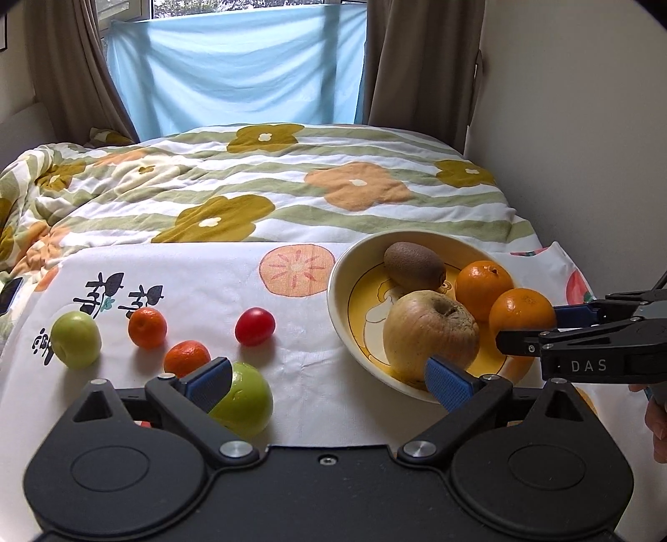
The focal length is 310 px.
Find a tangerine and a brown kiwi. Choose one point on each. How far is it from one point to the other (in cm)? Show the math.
Tangerine: at (146, 326), depth ≈ 23.3 cm
Brown kiwi: at (413, 266), depth ≈ 28.4 cm
Gap across the image ≈ 24.1 cm
Depth gap = 28.4 - 23.3 = 5.1 cm
Total distance = √(gap across the image² + depth gap²) = √(24.1² + 5.1²) = 24.6 cm
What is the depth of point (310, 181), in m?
0.818
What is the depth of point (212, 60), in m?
1.110
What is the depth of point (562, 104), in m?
0.625
